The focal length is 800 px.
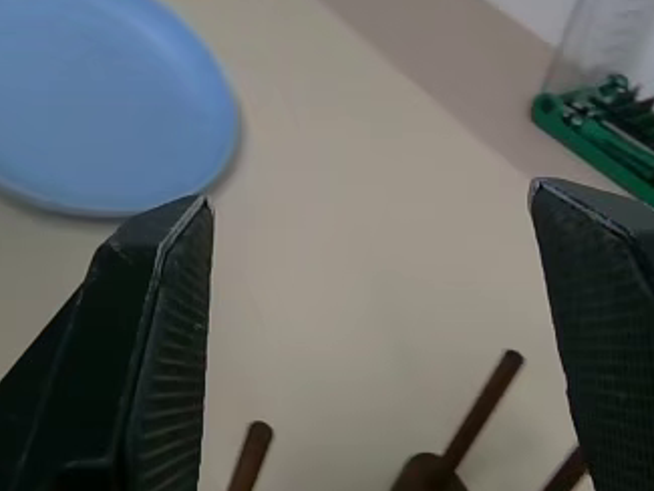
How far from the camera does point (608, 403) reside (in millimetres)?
83

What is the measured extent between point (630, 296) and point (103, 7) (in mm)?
477

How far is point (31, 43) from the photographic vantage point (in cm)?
46.2

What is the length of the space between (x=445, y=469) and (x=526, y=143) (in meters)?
0.323

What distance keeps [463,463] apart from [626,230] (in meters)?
0.284

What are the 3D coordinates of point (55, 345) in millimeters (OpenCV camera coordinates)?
(-24, 9, 70)

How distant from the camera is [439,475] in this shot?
1.017ft

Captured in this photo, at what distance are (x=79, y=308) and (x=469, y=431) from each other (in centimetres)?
23.9

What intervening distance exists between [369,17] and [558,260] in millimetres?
599

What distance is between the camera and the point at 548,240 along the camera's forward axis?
10.1 cm

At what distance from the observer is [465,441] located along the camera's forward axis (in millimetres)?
295

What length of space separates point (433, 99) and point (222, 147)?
0.199 meters

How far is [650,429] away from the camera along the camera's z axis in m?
0.074

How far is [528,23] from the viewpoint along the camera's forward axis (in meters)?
0.729

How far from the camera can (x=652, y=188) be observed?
0.546m

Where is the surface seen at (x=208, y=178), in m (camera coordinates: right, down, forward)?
(-0.064, -0.037, 0.427)

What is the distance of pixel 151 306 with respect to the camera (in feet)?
0.235

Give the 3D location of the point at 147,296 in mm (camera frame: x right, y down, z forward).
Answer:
(-16, 5, 72)
